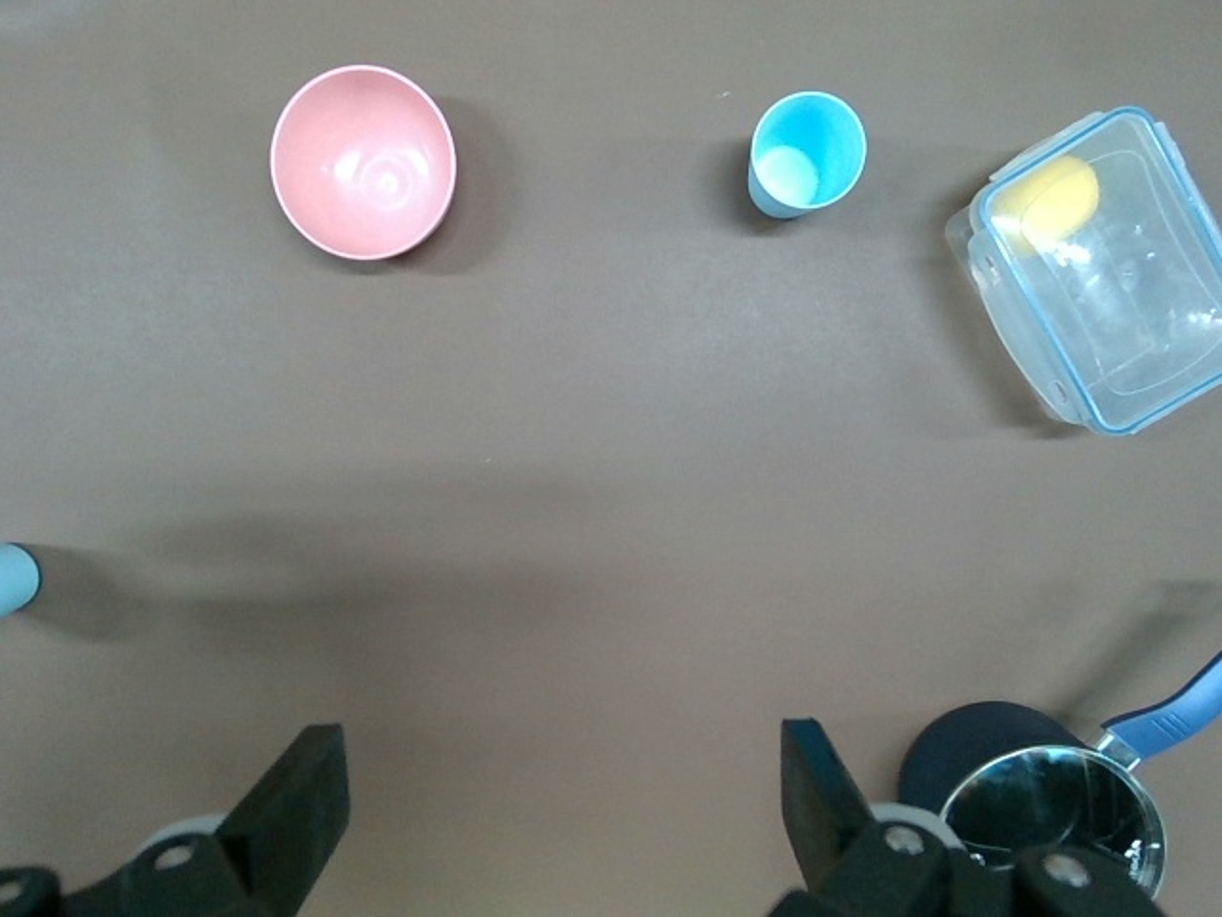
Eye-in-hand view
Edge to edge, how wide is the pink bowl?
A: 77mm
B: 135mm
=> B
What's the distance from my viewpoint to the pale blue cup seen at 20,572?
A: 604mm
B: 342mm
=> A
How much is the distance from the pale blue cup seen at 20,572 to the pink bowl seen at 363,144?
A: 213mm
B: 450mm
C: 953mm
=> B
